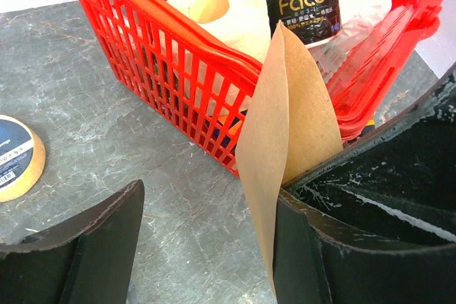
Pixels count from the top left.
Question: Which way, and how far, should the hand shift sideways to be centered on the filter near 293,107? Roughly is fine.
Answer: Right 4cm

